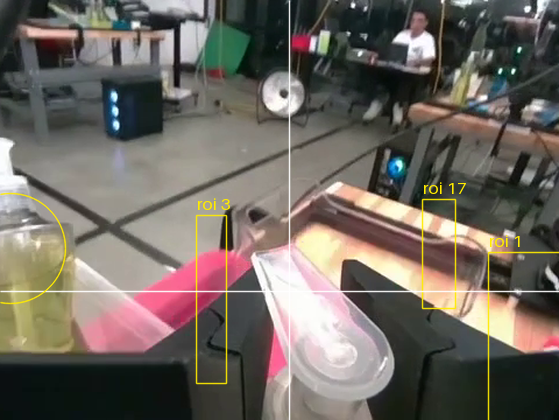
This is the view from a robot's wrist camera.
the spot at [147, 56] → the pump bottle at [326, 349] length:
160.9 inches.
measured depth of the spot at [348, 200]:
27.4 inches.
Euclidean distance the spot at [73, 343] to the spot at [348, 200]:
21.5 inches.
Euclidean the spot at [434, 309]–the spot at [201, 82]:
210.4 inches.
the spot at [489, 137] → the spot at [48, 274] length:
65.6 inches.
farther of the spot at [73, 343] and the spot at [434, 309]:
The spot at [73, 343].
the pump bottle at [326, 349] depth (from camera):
2.7 inches.
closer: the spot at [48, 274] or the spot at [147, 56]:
The spot at [48, 274].
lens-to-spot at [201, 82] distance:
197.7 inches.
